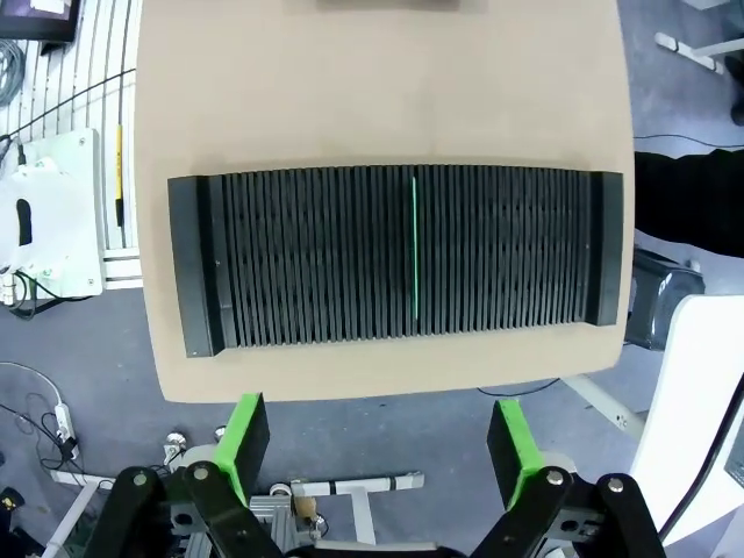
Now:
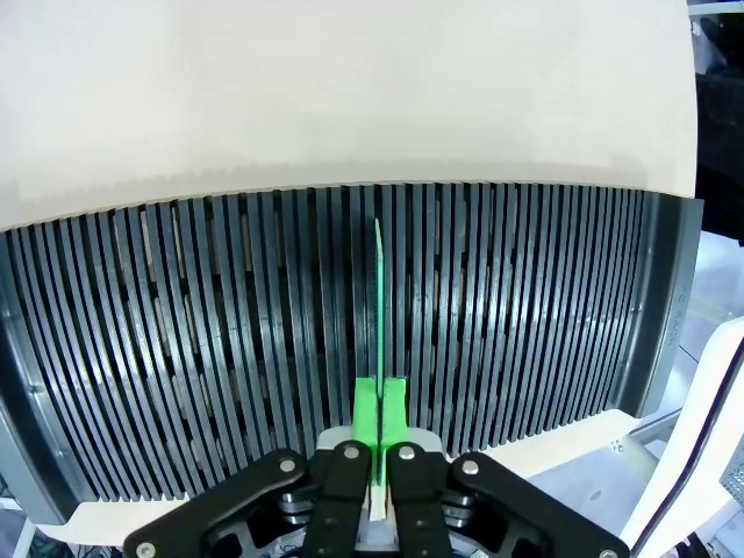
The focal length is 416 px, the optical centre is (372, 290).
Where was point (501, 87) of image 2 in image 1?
[483, 119]
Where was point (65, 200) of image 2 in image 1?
[248, 162]
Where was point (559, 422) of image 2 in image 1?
[537, 322]
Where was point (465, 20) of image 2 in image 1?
[462, 84]
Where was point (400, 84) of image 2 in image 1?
[427, 118]
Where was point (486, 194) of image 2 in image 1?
[471, 173]
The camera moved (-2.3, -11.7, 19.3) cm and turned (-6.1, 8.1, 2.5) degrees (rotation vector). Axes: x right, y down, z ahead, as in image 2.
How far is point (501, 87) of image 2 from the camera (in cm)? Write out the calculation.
Match in image 1: (483, 119)
Lens distortion: too large to triangulate
Depth: about 21.7 cm
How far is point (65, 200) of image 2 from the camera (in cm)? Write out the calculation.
Match in image 1: (248, 162)
Lens distortion: too large to triangulate
Depth: about 17.3 cm
